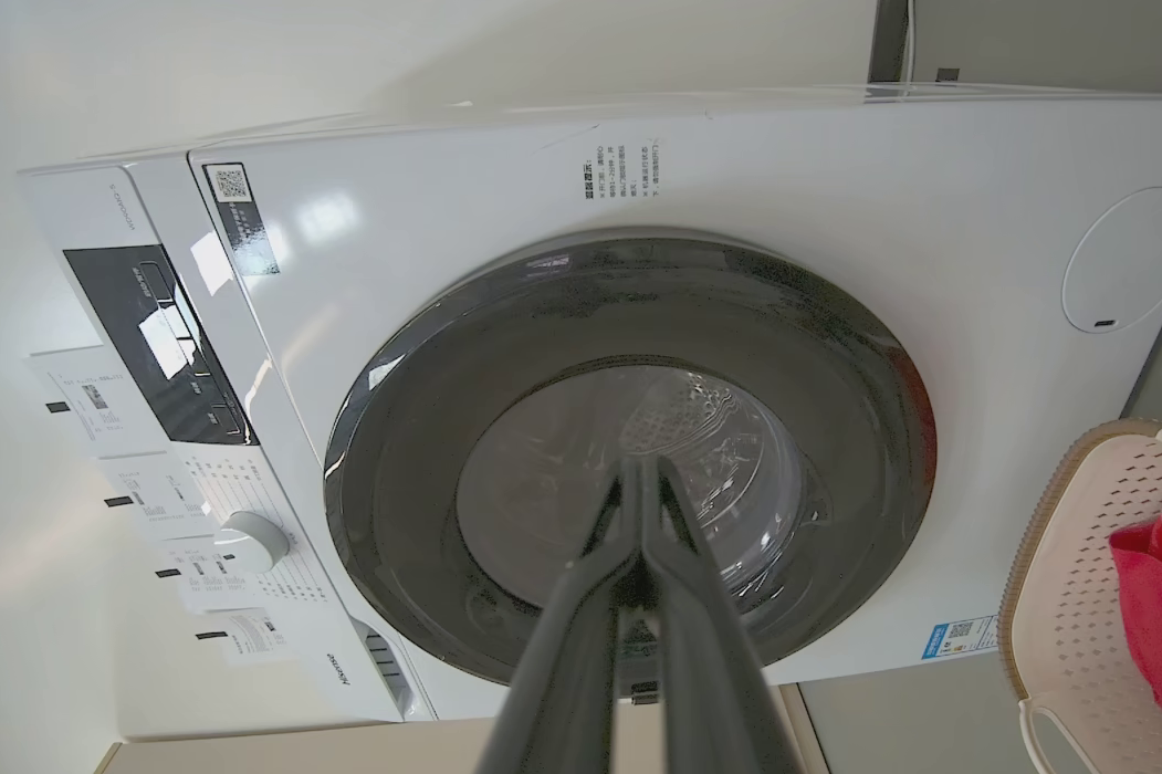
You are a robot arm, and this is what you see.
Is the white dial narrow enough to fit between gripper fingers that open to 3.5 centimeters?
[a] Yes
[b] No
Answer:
[b] No
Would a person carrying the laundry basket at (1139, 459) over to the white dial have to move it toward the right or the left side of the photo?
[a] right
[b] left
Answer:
[b] left
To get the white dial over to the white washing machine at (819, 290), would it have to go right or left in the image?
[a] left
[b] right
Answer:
[b] right
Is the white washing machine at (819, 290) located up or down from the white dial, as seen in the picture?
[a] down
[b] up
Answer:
[b] up
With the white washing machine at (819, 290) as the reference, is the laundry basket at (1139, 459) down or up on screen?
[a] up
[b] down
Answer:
[b] down
